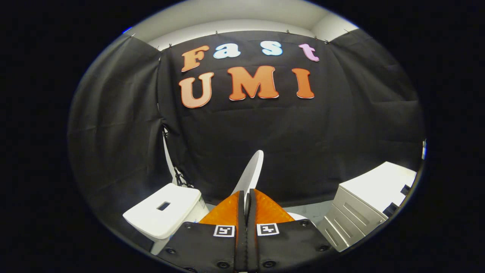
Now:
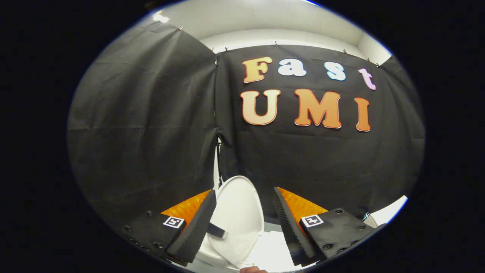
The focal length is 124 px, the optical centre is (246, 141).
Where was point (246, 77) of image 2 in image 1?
[184, 66]
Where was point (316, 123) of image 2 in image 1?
[252, 96]
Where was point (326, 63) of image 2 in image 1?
[262, 43]
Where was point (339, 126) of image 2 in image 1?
[277, 95]
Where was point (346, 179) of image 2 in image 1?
[299, 148]
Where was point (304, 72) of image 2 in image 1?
[238, 53]
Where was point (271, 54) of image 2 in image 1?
[209, 42]
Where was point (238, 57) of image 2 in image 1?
[179, 50]
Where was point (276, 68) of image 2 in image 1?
[211, 54]
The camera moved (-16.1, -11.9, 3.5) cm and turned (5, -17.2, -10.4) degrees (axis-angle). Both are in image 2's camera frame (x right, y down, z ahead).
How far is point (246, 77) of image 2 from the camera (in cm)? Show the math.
Match in image 1: (184, 66)
Lens distortion: too large to triangulate
Estimated depth ≈ 102.3 cm
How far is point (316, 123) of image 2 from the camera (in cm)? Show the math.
Match in image 1: (252, 96)
Lens distortion: too large to triangulate
Estimated depth ≈ 81.3 cm
